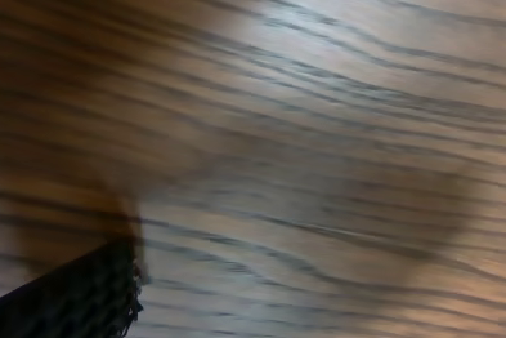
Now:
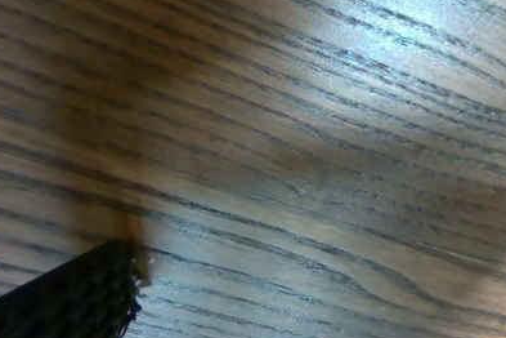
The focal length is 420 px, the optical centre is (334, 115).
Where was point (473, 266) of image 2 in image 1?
[418, 249]
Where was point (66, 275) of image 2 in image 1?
on the gripper
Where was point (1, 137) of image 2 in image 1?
out of view
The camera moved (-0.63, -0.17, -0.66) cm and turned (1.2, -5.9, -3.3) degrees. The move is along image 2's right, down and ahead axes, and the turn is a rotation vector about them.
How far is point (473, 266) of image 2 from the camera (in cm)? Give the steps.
Match in image 1: (418, 249)
Lens distortion: small
Without the rotation = (418, 249) rotated by (-1.2, 5.9, 3.3) degrees = (456, 268)
Shift in x = 456 − 473 = -17 px
Pixels from centre = 456 − 334 = 122 px
Depth = (focal length × move right − pixels from centre × move ahead) / shift = (420 × (-0.63) − 122 × (-0.66)) / (-17) = (-264.6 − (-80.52)) / (-17) = -184.08 / (-17) = 10.8 cm
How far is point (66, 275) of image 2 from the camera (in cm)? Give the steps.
Match in image 1: it moves with the camera, so can't triangulate
Estimated depth ≈ 7.4 cm
